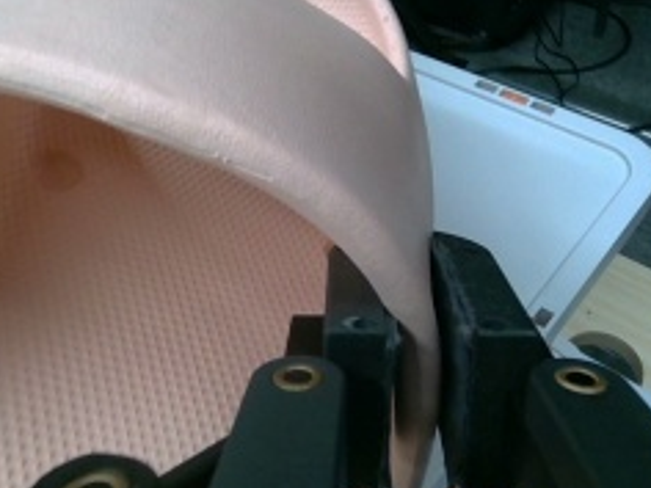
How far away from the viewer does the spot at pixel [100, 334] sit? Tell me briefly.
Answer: It's 15.5 centimeters away.
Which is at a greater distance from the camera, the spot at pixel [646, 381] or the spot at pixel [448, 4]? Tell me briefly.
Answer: The spot at pixel [448, 4] is further away.
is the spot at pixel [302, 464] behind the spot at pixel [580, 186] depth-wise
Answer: No.
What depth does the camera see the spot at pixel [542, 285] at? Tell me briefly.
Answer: The camera is 19.0 centimeters from the spot at pixel [542, 285].
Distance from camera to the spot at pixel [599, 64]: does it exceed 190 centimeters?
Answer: No.
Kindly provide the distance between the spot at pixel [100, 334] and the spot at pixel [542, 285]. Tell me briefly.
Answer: Around 13.2 centimeters.
